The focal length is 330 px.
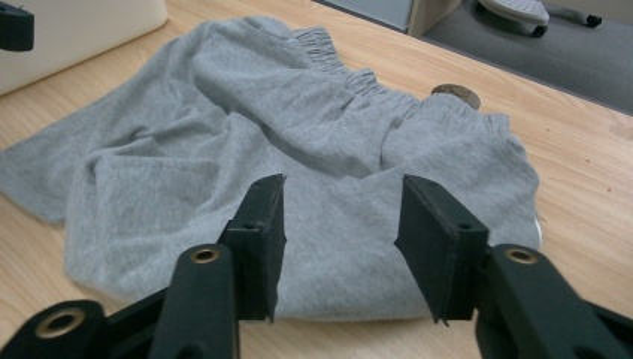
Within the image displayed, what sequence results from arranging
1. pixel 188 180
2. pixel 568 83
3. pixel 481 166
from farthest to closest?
pixel 568 83
pixel 188 180
pixel 481 166

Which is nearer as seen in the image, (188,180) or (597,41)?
(188,180)

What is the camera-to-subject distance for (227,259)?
6.6cm

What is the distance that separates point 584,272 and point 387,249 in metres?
0.154

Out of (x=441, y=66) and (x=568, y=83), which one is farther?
(x=568, y=83)

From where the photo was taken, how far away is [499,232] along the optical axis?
0.185 metres

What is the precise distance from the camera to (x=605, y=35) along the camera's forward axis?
62.90 inches

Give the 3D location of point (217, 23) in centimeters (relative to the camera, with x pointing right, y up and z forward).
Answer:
(-10.2, 16.1, 33.3)

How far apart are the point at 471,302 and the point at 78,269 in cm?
21.3

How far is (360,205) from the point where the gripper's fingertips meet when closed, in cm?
11.1

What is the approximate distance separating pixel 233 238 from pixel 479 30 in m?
1.939

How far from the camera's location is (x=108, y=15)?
360mm

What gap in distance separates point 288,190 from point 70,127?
0.206 m

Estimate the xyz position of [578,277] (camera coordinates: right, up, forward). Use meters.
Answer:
(0.176, -0.066, 0.215)

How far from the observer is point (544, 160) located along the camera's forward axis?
0.922 feet

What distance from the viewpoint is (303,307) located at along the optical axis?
0.517 ft

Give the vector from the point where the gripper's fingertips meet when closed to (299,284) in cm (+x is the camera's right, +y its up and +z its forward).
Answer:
(-1.7, -4.7, 5.1)

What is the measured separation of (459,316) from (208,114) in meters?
0.275

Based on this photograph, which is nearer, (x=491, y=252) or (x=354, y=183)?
(x=491, y=252)

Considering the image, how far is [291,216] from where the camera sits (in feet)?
0.775

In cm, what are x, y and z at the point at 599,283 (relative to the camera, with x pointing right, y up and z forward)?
(18.7, -6.9, 21.3)

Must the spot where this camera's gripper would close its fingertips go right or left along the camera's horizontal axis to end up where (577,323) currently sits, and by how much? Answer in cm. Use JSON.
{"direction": "right", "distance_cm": 3.1}

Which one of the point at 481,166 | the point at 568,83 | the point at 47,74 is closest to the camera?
the point at 481,166

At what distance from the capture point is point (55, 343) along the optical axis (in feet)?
0.162

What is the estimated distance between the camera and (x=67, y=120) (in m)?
0.287

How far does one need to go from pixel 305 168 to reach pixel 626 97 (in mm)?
1655

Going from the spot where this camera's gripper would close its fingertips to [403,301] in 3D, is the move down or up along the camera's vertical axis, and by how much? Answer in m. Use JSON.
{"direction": "down", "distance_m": 0.055}
